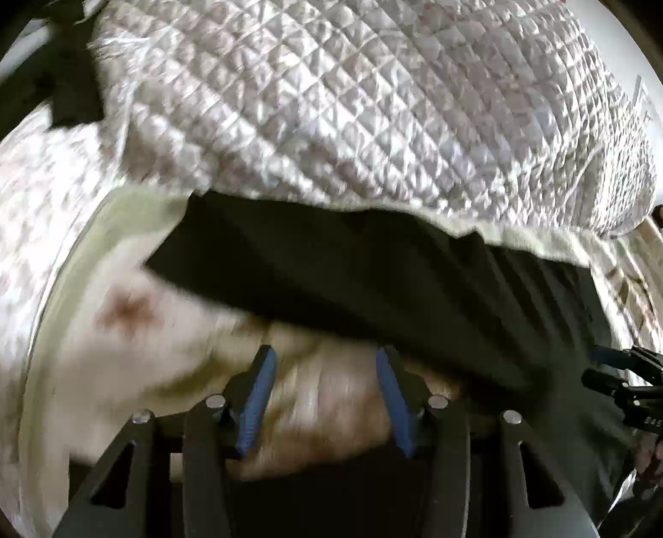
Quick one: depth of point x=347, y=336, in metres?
0.195 m
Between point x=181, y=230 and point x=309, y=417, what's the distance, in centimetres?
20.7 cm
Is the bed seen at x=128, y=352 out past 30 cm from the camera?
No
